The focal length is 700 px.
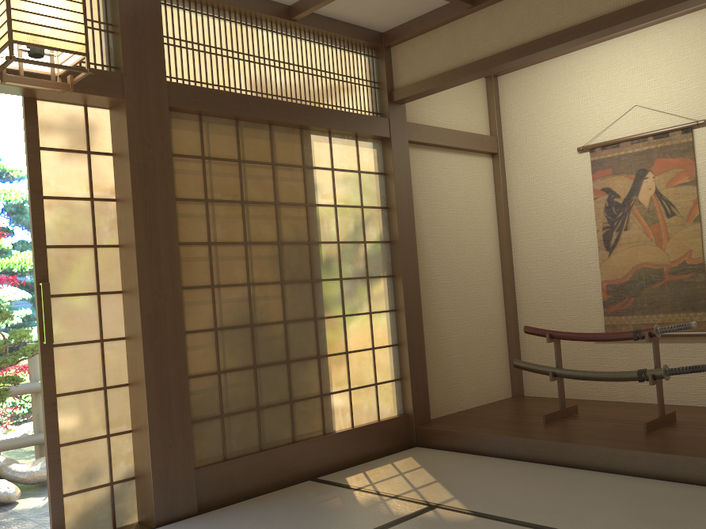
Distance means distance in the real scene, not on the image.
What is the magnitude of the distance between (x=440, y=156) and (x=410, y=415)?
2041 mm

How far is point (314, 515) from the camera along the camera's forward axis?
355cm

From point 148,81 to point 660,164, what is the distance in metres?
3.60

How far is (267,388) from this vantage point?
4.25m

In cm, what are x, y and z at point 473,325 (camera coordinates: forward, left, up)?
(572, -98, -50)

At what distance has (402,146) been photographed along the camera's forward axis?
5170 mm

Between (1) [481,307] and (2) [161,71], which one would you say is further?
(1) [481,307]

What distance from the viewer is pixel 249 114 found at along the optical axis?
4.23 meters

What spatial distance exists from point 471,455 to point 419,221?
1.78m

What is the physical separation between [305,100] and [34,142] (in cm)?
179

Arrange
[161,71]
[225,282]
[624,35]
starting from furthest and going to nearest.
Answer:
1. [624,35]
2. [225,282]
3. [161,71]

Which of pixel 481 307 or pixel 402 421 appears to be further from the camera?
pixel 481 307

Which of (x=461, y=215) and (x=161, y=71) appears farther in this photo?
(x=461, y=215)

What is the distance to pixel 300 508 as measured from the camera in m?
3.69

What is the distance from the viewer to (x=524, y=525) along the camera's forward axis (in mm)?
3190

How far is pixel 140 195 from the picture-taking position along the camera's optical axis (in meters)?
3.68

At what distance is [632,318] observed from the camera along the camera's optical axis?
5.29m

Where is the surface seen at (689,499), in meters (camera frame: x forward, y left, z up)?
(3.38, -1.62, -1.13)

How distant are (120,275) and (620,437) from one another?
120 inches

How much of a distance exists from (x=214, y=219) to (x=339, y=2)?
5.45 ft

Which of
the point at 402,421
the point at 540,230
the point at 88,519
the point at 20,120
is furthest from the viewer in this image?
the point at 20,120

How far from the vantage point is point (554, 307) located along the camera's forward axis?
19.0 feet

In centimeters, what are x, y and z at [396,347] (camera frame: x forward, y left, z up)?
(509, -32, -60)
